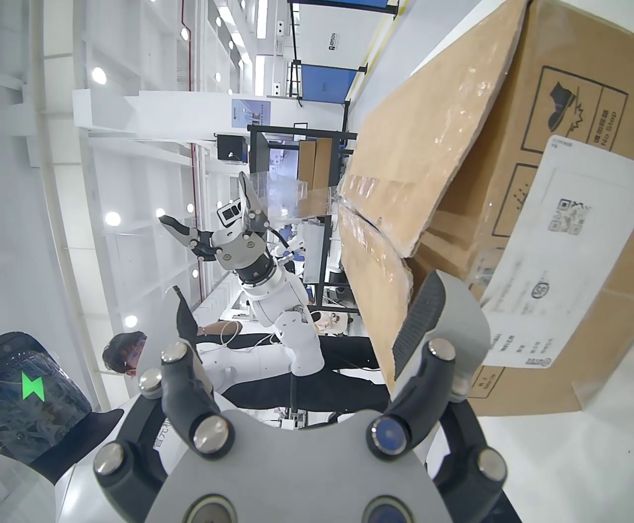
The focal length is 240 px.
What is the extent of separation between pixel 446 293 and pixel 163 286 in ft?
18.942

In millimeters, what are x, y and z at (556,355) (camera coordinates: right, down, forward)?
(163, 63, 151)

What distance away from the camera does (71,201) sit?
3248mm

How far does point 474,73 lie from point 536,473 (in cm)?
35.6

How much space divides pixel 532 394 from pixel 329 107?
165.48 inches

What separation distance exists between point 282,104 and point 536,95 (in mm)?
4194

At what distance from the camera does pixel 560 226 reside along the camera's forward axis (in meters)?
0.112

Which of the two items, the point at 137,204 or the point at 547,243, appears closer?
the point at 547,243

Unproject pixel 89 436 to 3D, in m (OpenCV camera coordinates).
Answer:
(-0.374, 0.295, 0.378)

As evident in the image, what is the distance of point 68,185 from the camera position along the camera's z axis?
3206 mm

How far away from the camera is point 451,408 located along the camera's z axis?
76mm

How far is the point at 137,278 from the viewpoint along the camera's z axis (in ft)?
14.126

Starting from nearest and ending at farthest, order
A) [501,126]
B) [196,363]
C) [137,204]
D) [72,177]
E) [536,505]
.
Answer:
[196,363]
[501,126]
[536,505]
[72,177]
[137,204]

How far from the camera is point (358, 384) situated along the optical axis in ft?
3.037

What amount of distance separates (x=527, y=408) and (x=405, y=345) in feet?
0.591

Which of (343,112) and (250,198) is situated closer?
(250,198)

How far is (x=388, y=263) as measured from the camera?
0.155m

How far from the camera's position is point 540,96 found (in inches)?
3.54

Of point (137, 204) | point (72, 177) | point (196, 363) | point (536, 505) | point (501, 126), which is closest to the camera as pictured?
point (196, 363)

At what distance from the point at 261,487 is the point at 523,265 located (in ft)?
0.486

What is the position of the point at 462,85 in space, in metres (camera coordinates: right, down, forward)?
(0.077, -0.090, 0.118)

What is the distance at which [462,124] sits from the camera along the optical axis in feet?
0.370

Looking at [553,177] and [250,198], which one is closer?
[553,177]
